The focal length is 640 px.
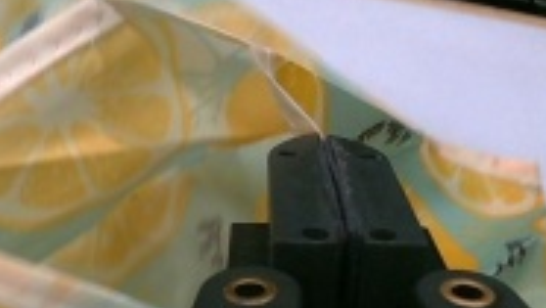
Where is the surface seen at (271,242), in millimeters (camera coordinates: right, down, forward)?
(0, 11, 80)

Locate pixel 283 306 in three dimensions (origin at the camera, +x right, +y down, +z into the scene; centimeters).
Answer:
(0.1, 1.6, 6.8)

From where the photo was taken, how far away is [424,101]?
341mm

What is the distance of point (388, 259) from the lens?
7.8 cm

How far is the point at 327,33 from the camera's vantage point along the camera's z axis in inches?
15.56

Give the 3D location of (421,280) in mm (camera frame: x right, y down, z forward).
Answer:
(17, 15, 74)

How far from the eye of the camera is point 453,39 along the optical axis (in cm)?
39.5

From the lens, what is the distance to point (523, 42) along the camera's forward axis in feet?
1.301

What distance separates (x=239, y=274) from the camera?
75mm

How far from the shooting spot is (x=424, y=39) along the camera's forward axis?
0.393 meters

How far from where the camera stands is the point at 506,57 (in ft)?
1.254

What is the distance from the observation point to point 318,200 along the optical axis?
3.52 inches
